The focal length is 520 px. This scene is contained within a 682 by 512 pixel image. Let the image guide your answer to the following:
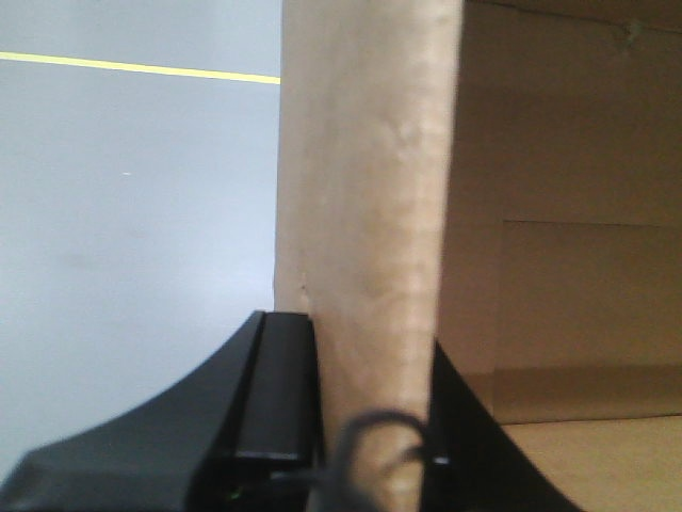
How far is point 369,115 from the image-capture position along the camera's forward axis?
0.08 m

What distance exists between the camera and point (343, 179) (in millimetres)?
92

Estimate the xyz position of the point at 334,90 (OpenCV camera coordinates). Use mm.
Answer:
(1, -28, 105)

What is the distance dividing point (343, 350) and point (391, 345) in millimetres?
17

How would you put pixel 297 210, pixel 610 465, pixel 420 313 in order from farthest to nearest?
pixel 610 465 → pixel 297 210 → pixel 420 313

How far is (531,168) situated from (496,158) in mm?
23

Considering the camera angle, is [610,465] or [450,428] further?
[610,465]

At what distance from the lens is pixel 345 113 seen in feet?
0.31

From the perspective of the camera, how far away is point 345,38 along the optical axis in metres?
0.10

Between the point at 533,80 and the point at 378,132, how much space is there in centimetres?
29.6

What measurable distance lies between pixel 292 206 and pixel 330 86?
6.6cm

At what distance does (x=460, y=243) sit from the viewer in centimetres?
33.4

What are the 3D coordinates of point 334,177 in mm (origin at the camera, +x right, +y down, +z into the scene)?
(1, -10, 100)

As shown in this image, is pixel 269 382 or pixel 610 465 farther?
pixel 610 465

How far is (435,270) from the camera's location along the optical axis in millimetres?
67

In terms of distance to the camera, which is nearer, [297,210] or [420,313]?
[420,313]

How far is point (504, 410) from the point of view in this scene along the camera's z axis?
1.105ft

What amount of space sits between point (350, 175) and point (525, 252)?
0.28m

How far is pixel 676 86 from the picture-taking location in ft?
1.11

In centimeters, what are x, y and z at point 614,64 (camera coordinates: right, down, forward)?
(18.6, -10.8, 34.6)

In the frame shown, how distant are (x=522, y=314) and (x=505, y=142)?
109 millimetres

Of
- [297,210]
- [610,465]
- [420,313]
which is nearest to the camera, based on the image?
[420,313]

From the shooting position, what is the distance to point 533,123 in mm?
335
